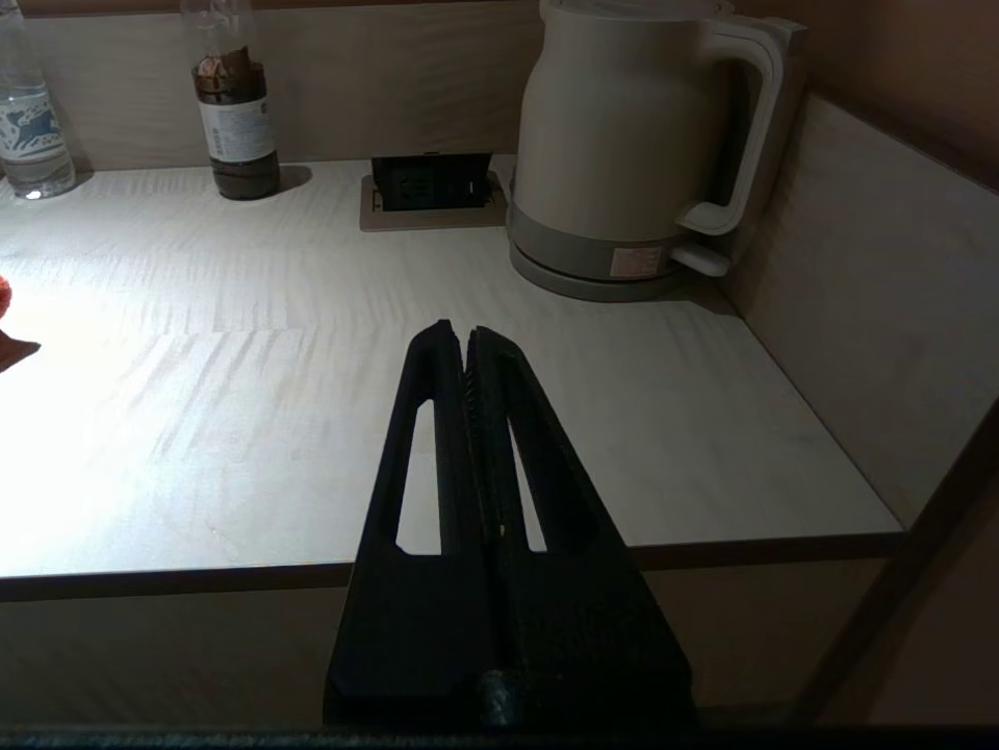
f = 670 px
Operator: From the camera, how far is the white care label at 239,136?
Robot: about 61.6 cm
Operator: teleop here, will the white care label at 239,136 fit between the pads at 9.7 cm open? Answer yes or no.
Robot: yes
